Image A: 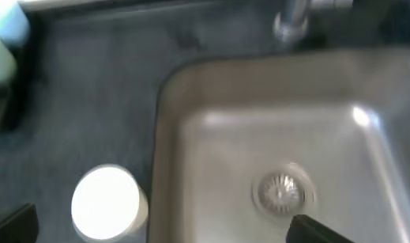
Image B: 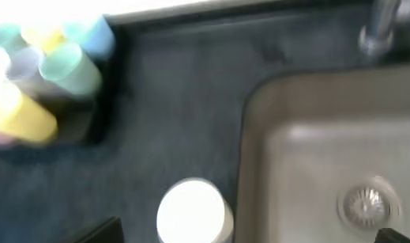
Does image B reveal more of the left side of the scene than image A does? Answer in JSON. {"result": "yes"}
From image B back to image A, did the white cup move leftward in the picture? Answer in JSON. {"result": "yes"}
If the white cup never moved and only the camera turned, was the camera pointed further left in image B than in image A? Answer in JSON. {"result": "yes"}
